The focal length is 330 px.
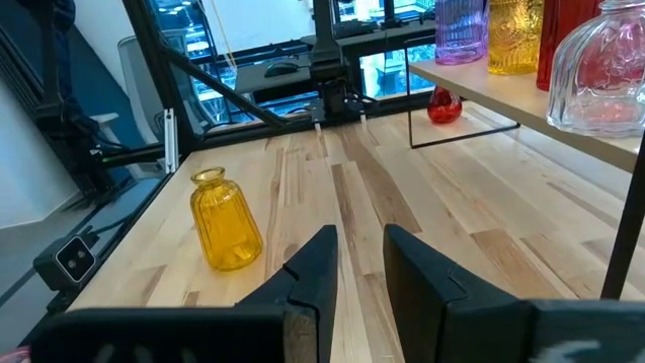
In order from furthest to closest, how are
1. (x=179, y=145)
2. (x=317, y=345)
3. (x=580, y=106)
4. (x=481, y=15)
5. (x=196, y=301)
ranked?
(x=179, y=145) → (x=481, y=15) → (x=196, y=301) → (x=580, y=106) → (x=317, y=345)

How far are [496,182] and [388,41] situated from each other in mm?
815

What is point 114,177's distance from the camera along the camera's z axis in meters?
3.10

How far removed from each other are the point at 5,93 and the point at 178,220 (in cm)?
311.1

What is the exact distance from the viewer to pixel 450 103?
65.5 cm

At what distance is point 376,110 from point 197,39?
9.491 feet

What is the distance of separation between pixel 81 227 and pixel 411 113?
8.674 ft

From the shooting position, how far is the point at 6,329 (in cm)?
160.8

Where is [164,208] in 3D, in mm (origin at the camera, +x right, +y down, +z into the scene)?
(-261, 44, 549)

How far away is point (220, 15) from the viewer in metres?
3.05

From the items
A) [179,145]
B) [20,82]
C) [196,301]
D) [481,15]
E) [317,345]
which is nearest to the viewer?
[317,345]

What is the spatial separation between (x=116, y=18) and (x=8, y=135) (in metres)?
1.25

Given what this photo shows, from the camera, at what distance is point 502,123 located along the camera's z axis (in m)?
0.61

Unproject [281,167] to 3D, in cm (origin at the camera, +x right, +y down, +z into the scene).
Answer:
(-7.4, -2.5, 61.2)

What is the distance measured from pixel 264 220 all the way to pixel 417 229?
8.08 inches

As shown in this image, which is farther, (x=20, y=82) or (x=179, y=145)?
(x=20, y=82)

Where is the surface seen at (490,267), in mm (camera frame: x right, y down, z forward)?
(161, 82, 311)

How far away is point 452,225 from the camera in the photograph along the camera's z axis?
14.85 inches

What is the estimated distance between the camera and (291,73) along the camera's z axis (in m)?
1.16

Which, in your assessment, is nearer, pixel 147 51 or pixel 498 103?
pixel 498 103

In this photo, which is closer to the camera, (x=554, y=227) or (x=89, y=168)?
(x=554, y=227)

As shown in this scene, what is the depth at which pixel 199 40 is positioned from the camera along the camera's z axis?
10.194ft

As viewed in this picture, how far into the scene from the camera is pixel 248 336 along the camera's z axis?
0.04m
